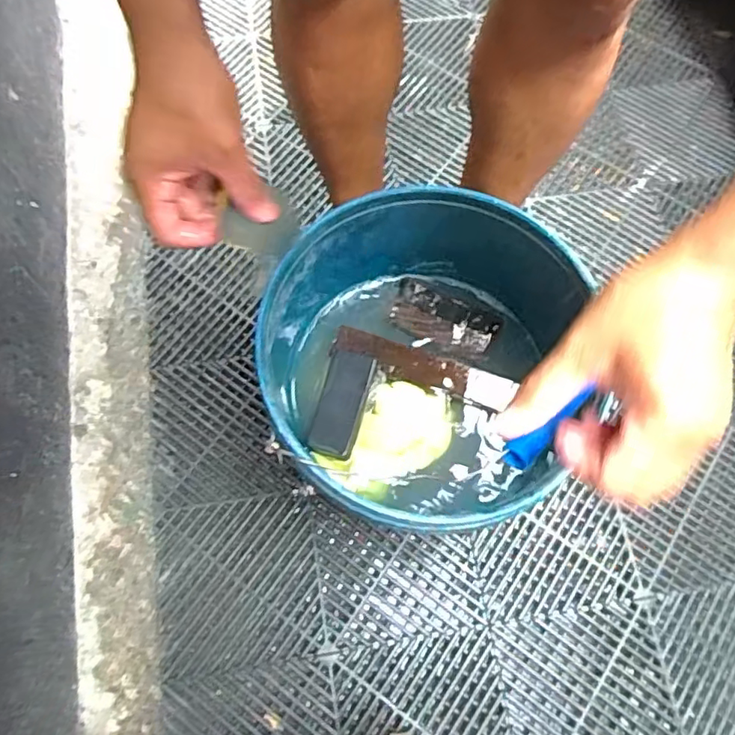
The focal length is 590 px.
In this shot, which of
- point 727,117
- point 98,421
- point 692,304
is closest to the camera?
point 692,304

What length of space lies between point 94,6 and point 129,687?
114.9 centimetres

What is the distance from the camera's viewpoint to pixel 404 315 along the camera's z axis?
0.672 m

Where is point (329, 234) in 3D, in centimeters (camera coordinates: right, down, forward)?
(-3.6, -12.6, 55.9)

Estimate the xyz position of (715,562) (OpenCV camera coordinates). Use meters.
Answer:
(0.453, 0.253, 0.765)

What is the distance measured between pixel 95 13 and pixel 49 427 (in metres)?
0.812

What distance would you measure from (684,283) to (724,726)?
68.6 cm

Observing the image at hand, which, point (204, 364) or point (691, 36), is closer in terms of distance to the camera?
point (204, 364)

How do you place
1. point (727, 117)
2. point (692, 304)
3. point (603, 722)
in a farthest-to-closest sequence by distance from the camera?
point (727, 117)
point (603, 722)
point (692, 304)

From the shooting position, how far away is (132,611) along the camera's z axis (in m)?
0.752

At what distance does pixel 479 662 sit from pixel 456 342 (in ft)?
1.297

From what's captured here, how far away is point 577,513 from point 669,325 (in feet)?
1.800

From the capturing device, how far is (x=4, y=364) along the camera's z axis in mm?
665

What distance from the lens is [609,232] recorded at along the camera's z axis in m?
0.917

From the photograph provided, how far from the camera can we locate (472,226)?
0.682m

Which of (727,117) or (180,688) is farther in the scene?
(727,117)

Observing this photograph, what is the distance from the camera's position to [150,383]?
830mm

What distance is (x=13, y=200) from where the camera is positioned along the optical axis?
2.454ft

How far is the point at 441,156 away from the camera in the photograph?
963mm

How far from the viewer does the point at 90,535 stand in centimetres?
77.5

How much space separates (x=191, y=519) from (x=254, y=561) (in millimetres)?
100

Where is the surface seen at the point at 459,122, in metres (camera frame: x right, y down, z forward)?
(0.153, -0.410, 0.986)

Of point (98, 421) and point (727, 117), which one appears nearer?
point (98, 421)
